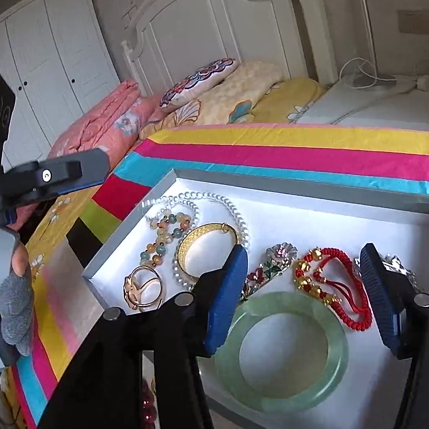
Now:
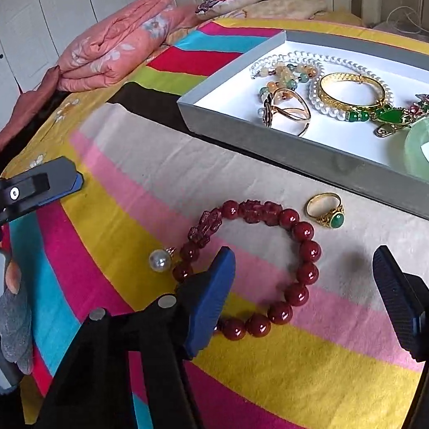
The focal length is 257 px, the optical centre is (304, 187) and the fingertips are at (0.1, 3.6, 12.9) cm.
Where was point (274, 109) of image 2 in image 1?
[133, 287]
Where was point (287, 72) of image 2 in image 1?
[162, 230]
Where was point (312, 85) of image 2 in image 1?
[178, 246]
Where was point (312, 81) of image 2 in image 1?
[181, 239]
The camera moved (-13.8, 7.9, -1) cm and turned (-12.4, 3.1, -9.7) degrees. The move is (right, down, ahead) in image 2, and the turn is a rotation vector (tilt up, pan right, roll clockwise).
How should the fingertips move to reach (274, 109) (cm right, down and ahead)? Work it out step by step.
In image 1: (133, 287)
Lens distortion: too large to triangulate
Depth by eye: about 16.8 cm
Right of the camera = (x - centre x) * depth / focal length = (274 - 304) * 16.8 / 257 = -2.0 cm
Down from the camera = (y - centre y) * depth / focal length = (109 - 187) * 16.8 / 257 = -5.1 cm
Offset = (right, down, depth) - fingertips = (-2.0, -5.1, 16.8) - (0.1, 3.6, 12.9) = (-2.1, -8.7, 3.9) cm
Between the fingers? no
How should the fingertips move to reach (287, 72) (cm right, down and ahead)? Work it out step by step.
In image 1: (162, 230)
Lens distortion: too large to triangulate
Depth by eye: about 22.3 cm
Right of the camera: about -1.5 cm
Down from the camera: about -10.8 cm
Offset = (right, down, depth) - fingertips = (-1.5, -10.8, 22.3) - (0.1, 3.6, 12.9) = (-1.6, -14.4, 9.4) cm
Between the fingers? no
